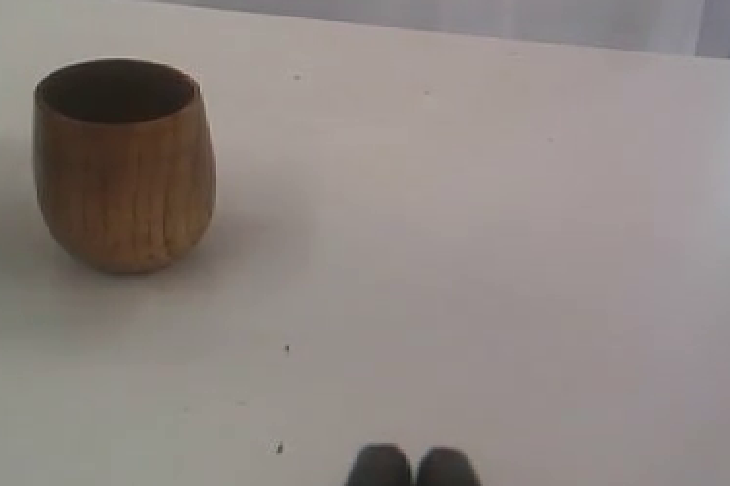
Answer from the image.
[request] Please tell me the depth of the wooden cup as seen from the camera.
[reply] 41.1 cm
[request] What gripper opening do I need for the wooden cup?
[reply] 7.9 cm
